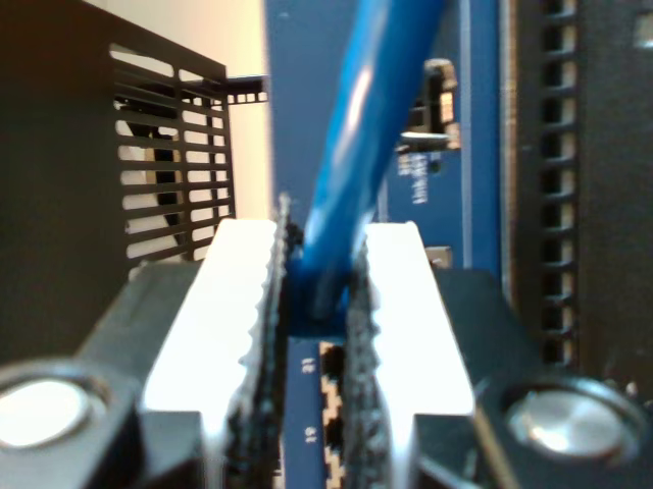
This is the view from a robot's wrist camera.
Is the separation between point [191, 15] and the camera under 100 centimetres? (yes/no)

yes

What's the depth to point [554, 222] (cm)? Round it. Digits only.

10

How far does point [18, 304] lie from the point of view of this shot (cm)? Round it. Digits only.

28

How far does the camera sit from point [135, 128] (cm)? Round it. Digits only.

38

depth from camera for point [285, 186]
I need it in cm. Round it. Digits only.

12

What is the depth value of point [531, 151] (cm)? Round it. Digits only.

10

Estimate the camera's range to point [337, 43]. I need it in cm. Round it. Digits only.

12

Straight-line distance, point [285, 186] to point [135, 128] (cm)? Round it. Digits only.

29

